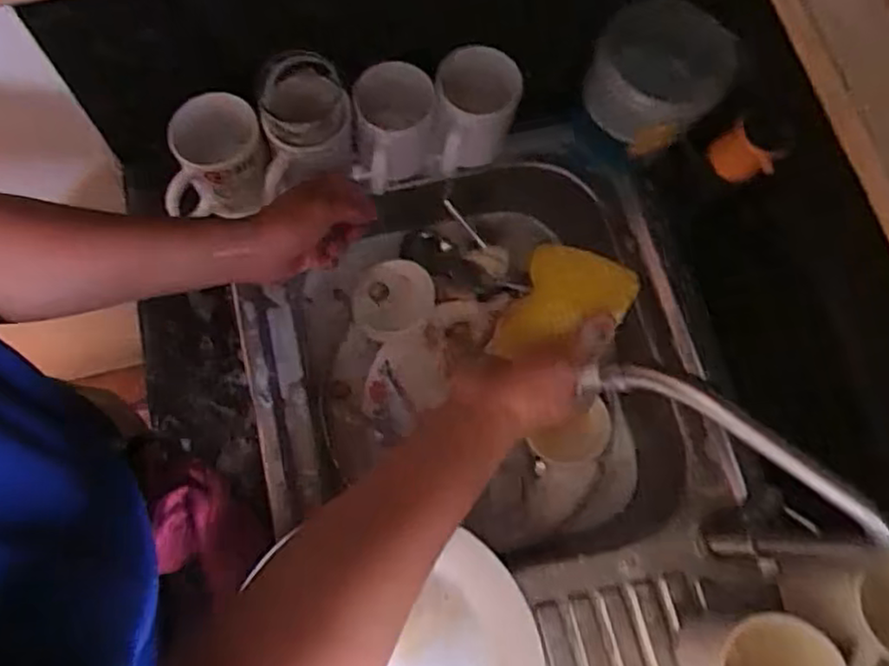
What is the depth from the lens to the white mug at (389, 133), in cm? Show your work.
Opposite edges: (392, 61), (400, 182)
Physical span parallel to the image plane ≈ 11.7 cm
Span in pixels = √((400 - 392)² + (182 - 61)²) = 121 px
Focal length ≈ 680 px
Depth = focal length · physical span / span in pixels = 680 · 11.7 / 121 = 65.8 cm
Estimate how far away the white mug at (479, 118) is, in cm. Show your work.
Opposite edges: (478, 45), (478, 166)
Physical span parallel to the image plane ≈ 11.5 cm
Span in pixels = 166 - 45 = 121 px
Depth = focal length · physical span / span in pixels = 680 · 11.5 / 121 = 64.6 cm
